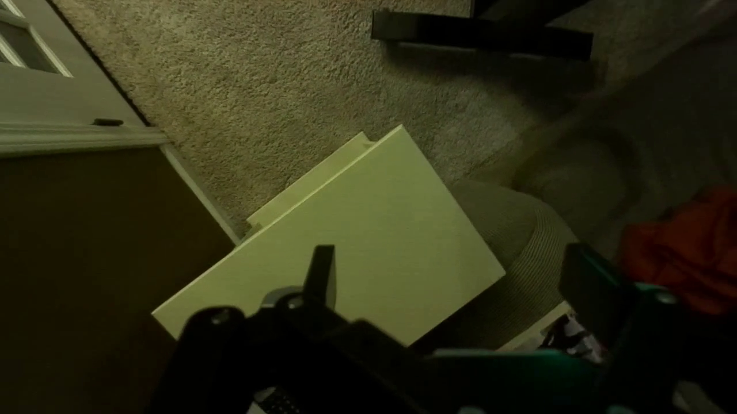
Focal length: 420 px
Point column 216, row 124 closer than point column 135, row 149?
Nope
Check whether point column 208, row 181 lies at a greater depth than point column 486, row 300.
Yep
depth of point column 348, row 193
0.558 m
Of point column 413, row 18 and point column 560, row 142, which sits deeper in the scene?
Point column 413, row 18
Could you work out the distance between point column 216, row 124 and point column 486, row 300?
0.949 m
